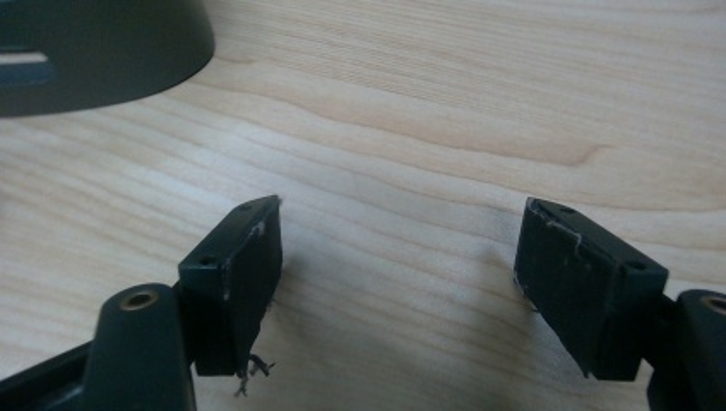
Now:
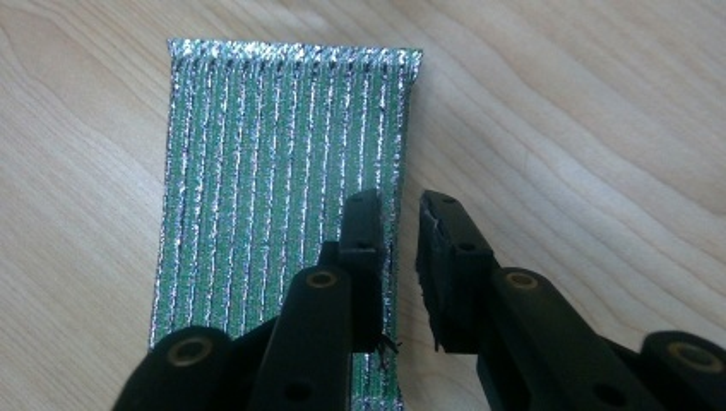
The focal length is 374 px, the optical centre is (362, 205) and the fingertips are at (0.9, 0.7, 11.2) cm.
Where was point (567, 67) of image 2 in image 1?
[362, 94]
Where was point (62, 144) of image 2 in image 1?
out of view
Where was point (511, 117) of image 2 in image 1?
[323, 150]
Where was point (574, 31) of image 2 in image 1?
[356, 67]
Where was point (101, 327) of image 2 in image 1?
out of view
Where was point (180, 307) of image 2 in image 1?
out of view
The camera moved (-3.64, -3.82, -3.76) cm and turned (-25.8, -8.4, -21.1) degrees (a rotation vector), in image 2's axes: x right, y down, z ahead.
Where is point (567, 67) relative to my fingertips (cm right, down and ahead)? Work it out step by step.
Same point in image 1: (362, 94)
Lens distortion: small
Without the rotation = (362, 94) rotated by (25.8, 8.4, 21.1) degrees = (516, -114)
Disparity in y = -114 - 67 = -181 px
Pixels from centre = -114 - 205 = -319 px
Depth = (focal length * move down - pixels from centre * move ahead) / disparity = (374 * (-3.82) - (-319) * (-3.76)) / (-181) = (-1428.68 - 1199.44) / (-181) = -2628.12 / (-181) = 14.5 cm
Right of the camera = (x - centre x) * depth / focal length = (567 - 362) * 14.5 / 374 = 7.9 cm
Down from the camera = (y - centre y) * depth / focal length = (67 - 205) * 14.5 / 374 = -5.4 cm
Offset = (right, down, depth) - fingertips = (7.9, -5.4, 14.5) - (0.9, 0.7, 11.2) = (7.0, -6.1, 3.3) cm
Between the fingers? no
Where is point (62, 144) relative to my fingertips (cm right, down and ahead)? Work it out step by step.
Same point in image 1: out of view, so can't triangulate
Depth ≈ 15.2 cm
Right of the camera = (x - centre x) * depth / focal length = (62 - 362) * 15.2 / 374 = -12.2 cm
Down from the camera = (y - centre y) * depth / focal length = (144 - 205) * 15.2 / 374 = -2.5 cm
Offset = (right, down, depth) - fingertips = (-12.2, -2.5, 15.2) - (0.9, 0.7, 11.2) = (-13.1, -3.2, 4.0) cm
Between the fingers? no
